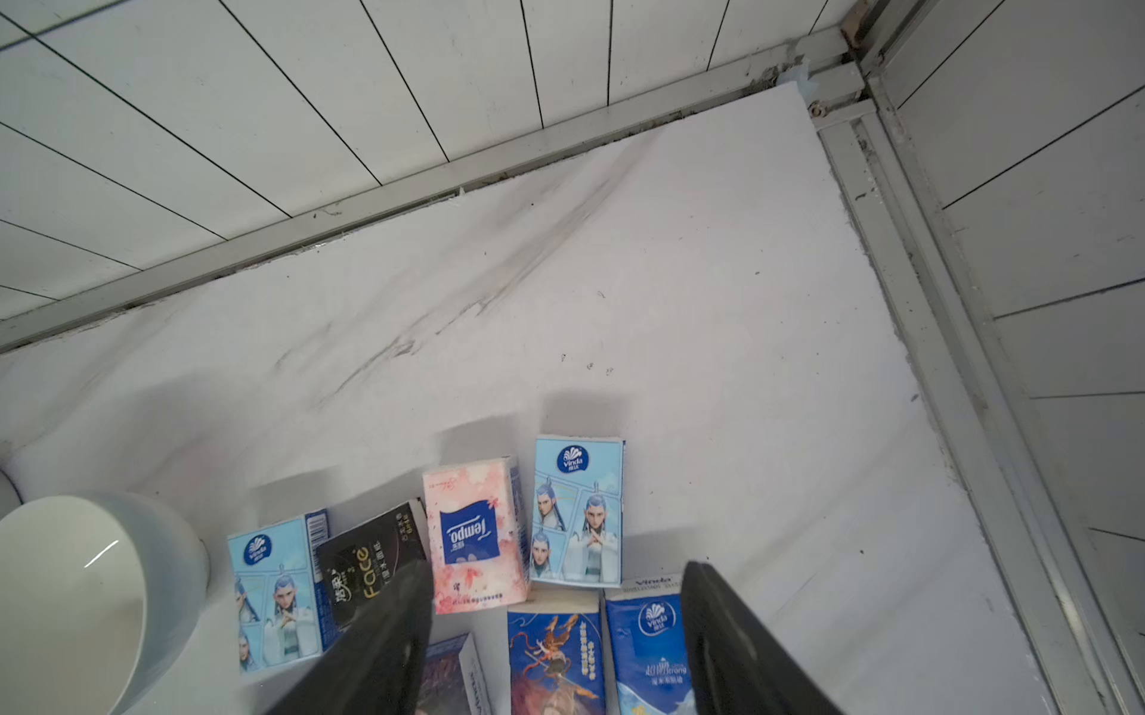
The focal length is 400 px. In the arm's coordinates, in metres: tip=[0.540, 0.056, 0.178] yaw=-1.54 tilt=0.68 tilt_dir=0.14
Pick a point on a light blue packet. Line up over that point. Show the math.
Light blue packet: at (580, 515)
Spot straight below the gripper: (580, 508)
Error right in the image ≈ 0.000 m
Error up in the image ≈ -0.003 m
Image right, in the arm's axes = (cos(yaw), sin(yaw)) = (cos(-1.54), sin(-1.54)) = (0.031, -1.000)
Image up, in the arm's axes = (-sin(yaw), cos(yaw)) = (1.000, 0.031)
Move = error right * image right + error up * image up = 0.000 * (0.031, -1.000) + (-0.003) * (1.000, 0.031) = (-0.003, 0.000) m
Goal = tip + move = (0.540, 0.056) + (-0.003, 0.000) = (0.537, 0.056) m
Distance to move = sqrt((-0.003)^2 + 0.000^2) = 0.003 m
Lined up before moving (within 0.02 m)? 0.003 < 0.02, so yes
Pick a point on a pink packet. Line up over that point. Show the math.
Pink packet: at (470, 531)
Spot straight below the gripper: (580, 508)
Error right in the image ≈ -0.062 m
Error up in the image ≈ -0.013 m
Image right, in the arm's axes = (cos(yaw), sin(yaw)) = (cos(-1.54), sin(-1.54)) = (0.031, -1.000)
Image up, in the arm's axes = (-sin(yaw), cos(yaw)) = (1.000, 0.031)
Move = error right * image right + error up * image up = -0.062 * (0.031, -1.000) + (-0.013) * (1.000, 0.031) = (-0.015, 0.062) m
Goal = tip + move = (0.540, 0.056) + (-0.015, 0.062) = (0.525, 0.118) m
Distance to move = sqrt((-0.015)^2 + 0.062^2) = 0.064 m
Lined up before moving (within 0.02 m)? 0.064 >= 0.02, so no
